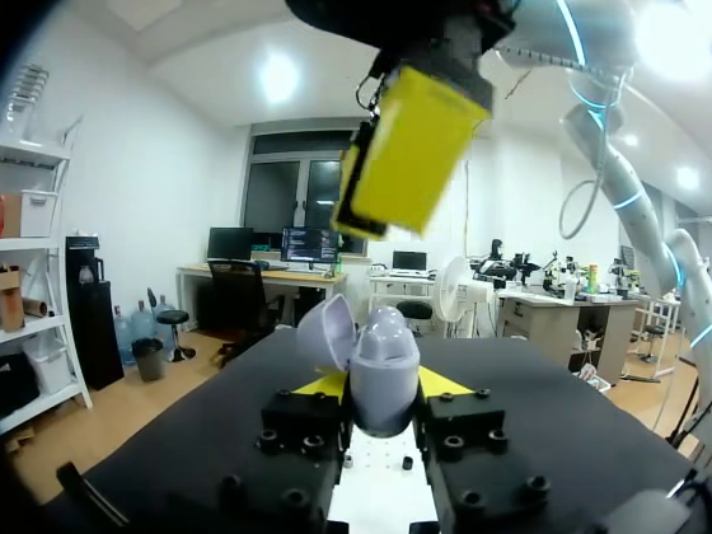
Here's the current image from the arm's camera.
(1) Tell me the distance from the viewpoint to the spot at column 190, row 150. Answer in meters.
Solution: 2.263 m
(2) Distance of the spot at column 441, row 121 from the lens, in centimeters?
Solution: 5.9 cm
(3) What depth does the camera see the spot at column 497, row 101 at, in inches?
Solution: 75.6 in
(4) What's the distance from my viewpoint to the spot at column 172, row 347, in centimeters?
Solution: 185.0 cm
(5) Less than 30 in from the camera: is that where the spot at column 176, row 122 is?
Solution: no
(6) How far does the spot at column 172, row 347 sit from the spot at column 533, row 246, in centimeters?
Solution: 361.2 cm
